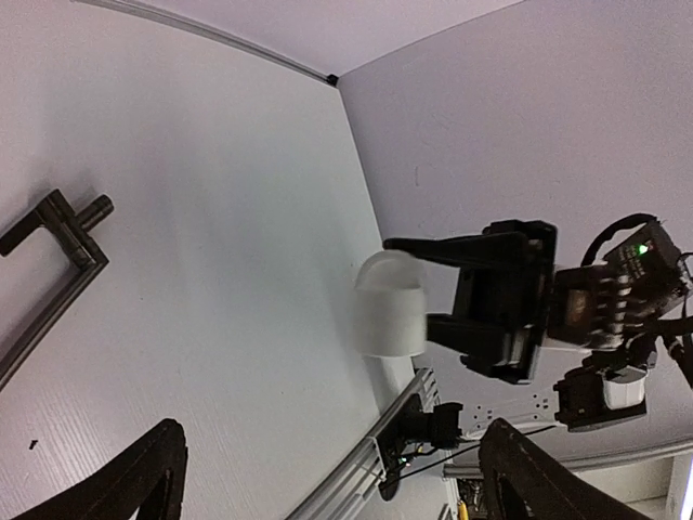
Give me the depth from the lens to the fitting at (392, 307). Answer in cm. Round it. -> approx. 16 cm
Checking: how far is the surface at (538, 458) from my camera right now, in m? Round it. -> approx. 0.07 m
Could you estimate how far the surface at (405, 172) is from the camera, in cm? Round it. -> approx. 82 cm
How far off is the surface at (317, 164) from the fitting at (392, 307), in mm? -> approx. 549 mm
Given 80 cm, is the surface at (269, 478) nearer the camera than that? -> yes
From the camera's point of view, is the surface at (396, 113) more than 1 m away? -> no
